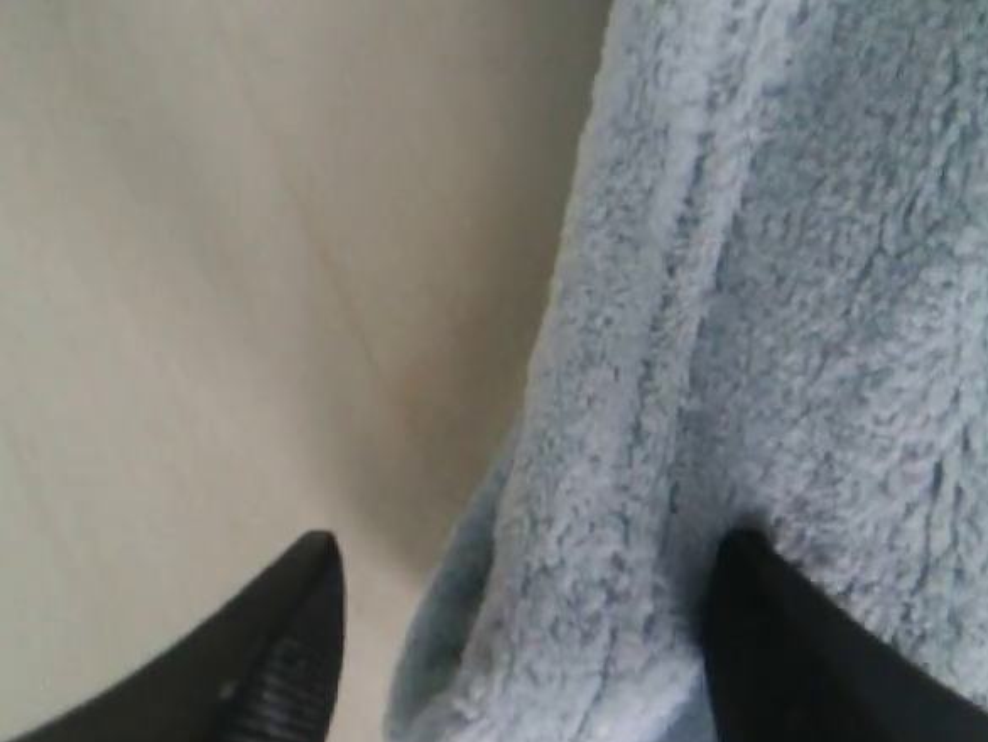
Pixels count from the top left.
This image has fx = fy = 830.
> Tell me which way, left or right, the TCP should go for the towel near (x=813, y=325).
right
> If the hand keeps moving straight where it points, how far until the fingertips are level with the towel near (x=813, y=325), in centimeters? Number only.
0.6
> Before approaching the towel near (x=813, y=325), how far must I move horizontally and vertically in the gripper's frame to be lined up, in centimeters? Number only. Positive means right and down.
3.8, -3.8
